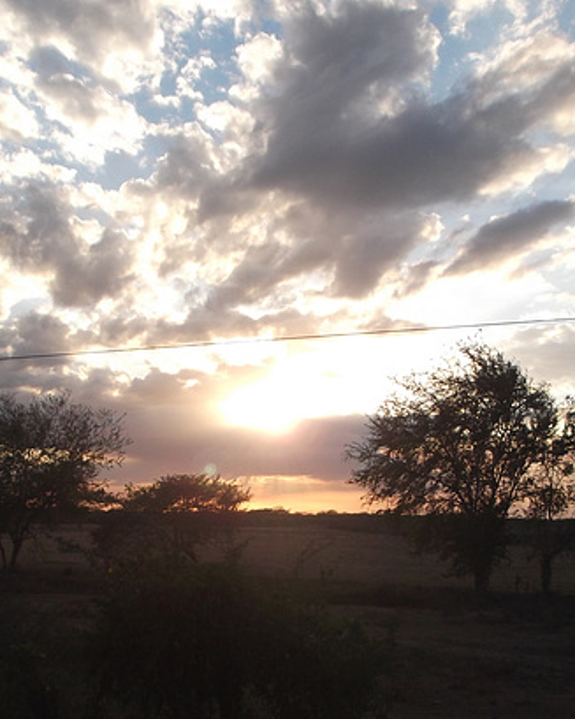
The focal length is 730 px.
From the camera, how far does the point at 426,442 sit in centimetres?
3613

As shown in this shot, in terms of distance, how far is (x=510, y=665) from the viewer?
61.6 ft

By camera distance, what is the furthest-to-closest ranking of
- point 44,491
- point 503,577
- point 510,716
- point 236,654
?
1. point 503,577
2. point 44,491
3. point 510,716
4. point 236,654

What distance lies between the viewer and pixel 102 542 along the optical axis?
34.4m

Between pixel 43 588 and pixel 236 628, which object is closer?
pixel 236 628

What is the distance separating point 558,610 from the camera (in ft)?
98.9

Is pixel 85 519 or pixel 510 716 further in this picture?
pixel 85 519

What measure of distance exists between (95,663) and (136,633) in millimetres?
810

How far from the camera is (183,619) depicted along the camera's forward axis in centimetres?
1007

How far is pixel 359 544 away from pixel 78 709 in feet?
204

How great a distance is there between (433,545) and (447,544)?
920 millimetres

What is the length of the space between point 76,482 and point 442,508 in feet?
63.7

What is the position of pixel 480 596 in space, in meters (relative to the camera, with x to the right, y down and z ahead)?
(8.63, 10.74, 32.77)

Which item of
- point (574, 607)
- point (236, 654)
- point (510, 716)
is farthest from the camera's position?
point (574, 607)

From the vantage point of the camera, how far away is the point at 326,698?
9.69 metres

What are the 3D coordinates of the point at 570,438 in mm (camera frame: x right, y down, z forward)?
(13562, 3933, 35862)

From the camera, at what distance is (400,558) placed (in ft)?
196

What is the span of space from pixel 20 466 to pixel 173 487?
9.03 meters

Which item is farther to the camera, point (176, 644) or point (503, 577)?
point (503, 577)

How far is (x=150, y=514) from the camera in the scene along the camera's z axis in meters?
36.0

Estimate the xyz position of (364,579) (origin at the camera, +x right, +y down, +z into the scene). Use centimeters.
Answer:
(419, 1212, 3959)

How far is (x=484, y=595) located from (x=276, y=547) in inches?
1256

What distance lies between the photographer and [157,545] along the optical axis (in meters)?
12.5
